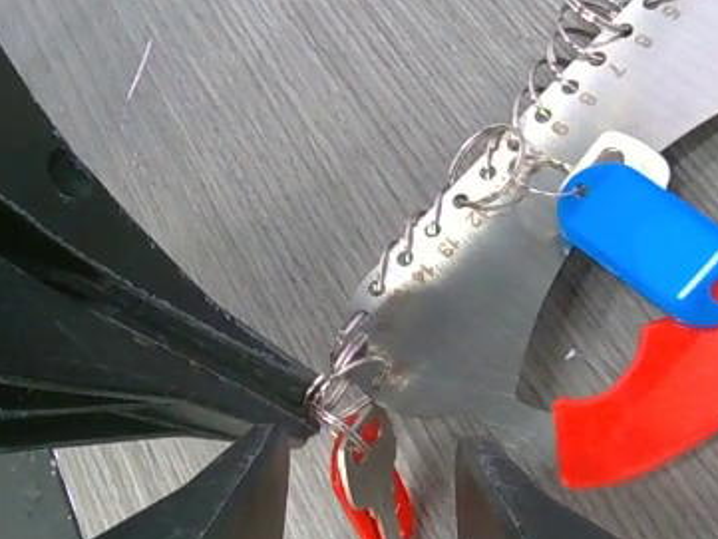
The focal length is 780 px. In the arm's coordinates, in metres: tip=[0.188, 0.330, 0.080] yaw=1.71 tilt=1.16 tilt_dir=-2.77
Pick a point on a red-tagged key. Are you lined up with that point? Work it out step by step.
Red-tagged key: pixel (366, 524)
Where the gripper would land if it went straight down: (481, 478)
Gap right in the picture ≈ -0.020 m
Gap up in the picture ≈ -0.011 m
Picture right, in the arm's axes = (cos(yaw), sin(yaw)) = (cos(1.71), sin(1.71)) = (-0.139, 0.990)
Picture up, in the arm's axes = (-sin(yaw), cos(yaw)) = (-0.990, -0.139)
Move = gap right · picture right + gap up · picture up = -0.020 · (-0.139, 0.990) + (-0.011) · (-0.990, -0.139) = (0.014, -0.018) m
New position = tip + move = (0.188, 0.330) + (0.014, -0.018) = (0.202, 0.312) m
Distance to move = √(0.014² + (-0.018)²) = 0.023 m
Lined up (within 0.02 m)? 0.023 ≥ 0.02, so no
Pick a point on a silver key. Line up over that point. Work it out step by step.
Silver key: pixel (366, 470)
Where the gripper would land if it went straight down: (481, 478)
Gap right in the picture ≈ -0.016 m
Gap up in the picture ≈ 0.000 m
Picture right, in the arm's axes = (cos(yaw), sin(yaw)) = (cos(1.71), sin(1.71)) = (-0.139, 0.990)
Picture up, in the arm's axes = (-sin(yaw), cos(yaw)) = (-0.990, -0.139)
Move = gap right · picture right + gap up · picture up = -0.016 · (-0.139, 0.990) + 0.000 · (-0.990, -0.139) = (0.002, -0.016) m
New position = tip + move = (0.188, 0.330) + (0.002, -0.016) = (0.190, 0.314) m
Distance to move = √(0.002² + (-0.016)²) = 0.016 m
Already lined up (within 0.02 m)? 0.016 < 0.02, so yes
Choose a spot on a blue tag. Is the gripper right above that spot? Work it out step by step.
Blue tag: pixel (677, 255)
Where the gripper would land if it went straight down: (481, 478)
Gap right in the picture ≈ 0.055 m
Gap up in the picture ≈ 0.046 m
Picture right, in the arm's axes = (cos(yaw), sin(yaw)) = (cos(1.71), sin(1.71)) = (-0.139, 0.990)
Picture up, in the arm's axes = (-sin(yaw), cos(yaw)) = (-0.990, -0.139)
Move = gap right · picture right + gap up · picture up = 0.055 · (-0.139, 0.990) + 0.046 · (-0.990, -0.139) = (-0.053, 0.048) m
New position = tip + move = (0.188, 0.330) + (-0.053, 0.048) = (0.135, 0.378) m
Distance to move = √((-0.053)² + 0.048²) = 0.072 m
Lined up (within 0.02 m)? 0.072 ≥ 0.02, so no
